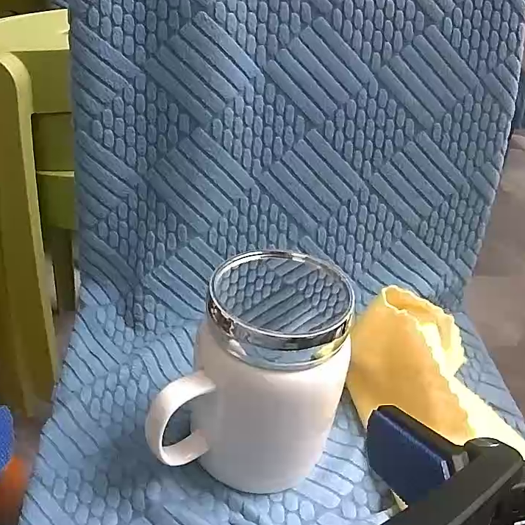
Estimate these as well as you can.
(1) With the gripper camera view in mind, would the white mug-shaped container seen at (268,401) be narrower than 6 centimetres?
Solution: No.
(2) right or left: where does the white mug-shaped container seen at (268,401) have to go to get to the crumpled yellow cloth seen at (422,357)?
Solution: right
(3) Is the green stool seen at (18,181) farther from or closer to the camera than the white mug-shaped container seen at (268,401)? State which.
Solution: farther
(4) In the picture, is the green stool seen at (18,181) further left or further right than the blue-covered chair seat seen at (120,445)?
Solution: left
